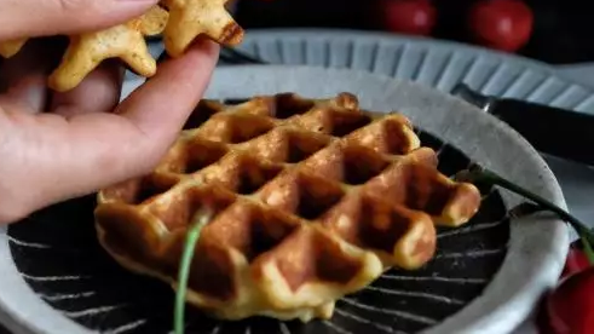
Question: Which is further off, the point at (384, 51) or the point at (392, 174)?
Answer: The point at (384, 51)

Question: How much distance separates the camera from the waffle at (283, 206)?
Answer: Around 21.3 in

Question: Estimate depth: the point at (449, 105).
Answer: Around 23.3 in

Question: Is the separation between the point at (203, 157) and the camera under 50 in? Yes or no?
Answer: Yes

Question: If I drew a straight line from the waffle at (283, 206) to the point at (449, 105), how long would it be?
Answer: Around 3.1 in

